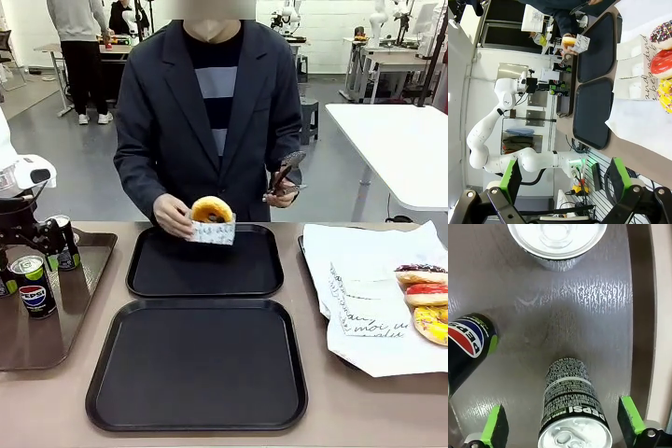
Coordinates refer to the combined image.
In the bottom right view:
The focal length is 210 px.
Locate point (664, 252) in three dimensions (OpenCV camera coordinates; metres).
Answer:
(0.123, -0.099, 0.207)

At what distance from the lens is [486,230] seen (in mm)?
197

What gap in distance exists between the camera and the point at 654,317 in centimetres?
20.1

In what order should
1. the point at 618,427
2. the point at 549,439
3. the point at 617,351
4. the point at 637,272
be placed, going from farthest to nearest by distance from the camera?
the point at 618,427, the point at 617,351, the point at 637,272, the point at 549,439

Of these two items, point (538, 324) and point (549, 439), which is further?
point (538, 324)

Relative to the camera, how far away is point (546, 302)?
0.720 feet

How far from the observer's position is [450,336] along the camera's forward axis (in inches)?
5.49

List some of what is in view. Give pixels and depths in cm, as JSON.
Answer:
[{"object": "cans", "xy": [556, 225], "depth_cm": 9.3}, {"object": "black Pepsi can", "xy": [570, 404], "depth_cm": 13.7}, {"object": "brown tray", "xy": [597, 301], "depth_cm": 22.0}]

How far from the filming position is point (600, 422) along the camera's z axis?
0.123 meters

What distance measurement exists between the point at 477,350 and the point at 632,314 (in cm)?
16.8

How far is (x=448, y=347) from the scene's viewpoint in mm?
129

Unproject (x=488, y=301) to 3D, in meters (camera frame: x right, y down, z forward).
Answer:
(-0.079, -0.039, 0.218)

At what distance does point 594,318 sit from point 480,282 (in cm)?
13.3

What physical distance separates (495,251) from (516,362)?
0.130m

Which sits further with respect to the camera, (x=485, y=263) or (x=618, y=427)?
(x=618, y=427)

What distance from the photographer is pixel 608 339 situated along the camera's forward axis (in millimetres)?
232

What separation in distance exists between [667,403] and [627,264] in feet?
0.657

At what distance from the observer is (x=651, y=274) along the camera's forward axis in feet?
0.632
